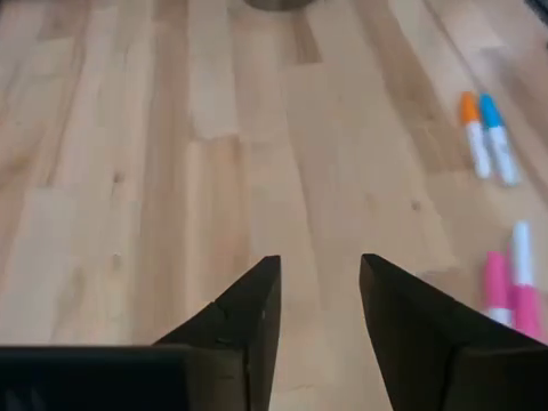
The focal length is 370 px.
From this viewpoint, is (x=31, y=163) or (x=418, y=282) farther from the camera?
(x=31, y=163)

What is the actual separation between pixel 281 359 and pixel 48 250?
0.186m

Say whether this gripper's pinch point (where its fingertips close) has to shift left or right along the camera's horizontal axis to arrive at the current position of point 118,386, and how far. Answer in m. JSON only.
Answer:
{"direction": "left", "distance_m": 0.030}

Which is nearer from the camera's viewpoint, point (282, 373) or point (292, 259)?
point (282, 373)

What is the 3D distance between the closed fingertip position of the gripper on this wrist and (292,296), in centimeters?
13.2

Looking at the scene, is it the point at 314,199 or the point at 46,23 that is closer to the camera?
the point at 314,199

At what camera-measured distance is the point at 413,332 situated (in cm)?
7.1

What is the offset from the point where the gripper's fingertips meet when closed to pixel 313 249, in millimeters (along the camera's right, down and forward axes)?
(12, 10, 143)

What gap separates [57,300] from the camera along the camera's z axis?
9.85 inches

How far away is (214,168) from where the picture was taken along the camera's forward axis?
29.9 cm

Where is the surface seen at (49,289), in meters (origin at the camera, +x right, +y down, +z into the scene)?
(-0.152, 0.057, 0.255)

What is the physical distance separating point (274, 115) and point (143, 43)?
187 millimetres

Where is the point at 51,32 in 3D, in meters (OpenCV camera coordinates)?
(-0.253, -0.197, 0.431)

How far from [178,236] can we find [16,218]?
133 mm

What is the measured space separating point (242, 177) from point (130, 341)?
0.452 feet

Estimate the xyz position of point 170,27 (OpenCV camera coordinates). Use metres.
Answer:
(-0.114, -0.196, 0.414)

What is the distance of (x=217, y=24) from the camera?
0.409 m

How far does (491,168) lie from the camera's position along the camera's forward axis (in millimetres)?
272

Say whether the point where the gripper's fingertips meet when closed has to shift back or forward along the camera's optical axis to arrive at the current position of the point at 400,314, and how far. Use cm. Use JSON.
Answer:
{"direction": "back", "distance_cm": 3.2}

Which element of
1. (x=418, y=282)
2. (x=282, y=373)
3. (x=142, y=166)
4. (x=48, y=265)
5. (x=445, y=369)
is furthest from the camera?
(x=142, y=166)

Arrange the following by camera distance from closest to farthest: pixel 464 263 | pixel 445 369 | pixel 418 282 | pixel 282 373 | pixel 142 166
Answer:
pixel 445 369
pixel 418 282
pixel 282 373
pixel 464 263
pixel 142 166

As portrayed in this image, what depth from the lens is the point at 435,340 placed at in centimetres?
6.3

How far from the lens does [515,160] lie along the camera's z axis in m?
0.274

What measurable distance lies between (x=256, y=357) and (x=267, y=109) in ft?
0.942

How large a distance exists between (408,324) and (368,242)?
18.1 cm

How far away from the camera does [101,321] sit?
239 mm

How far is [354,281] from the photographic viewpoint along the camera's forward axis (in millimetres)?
236
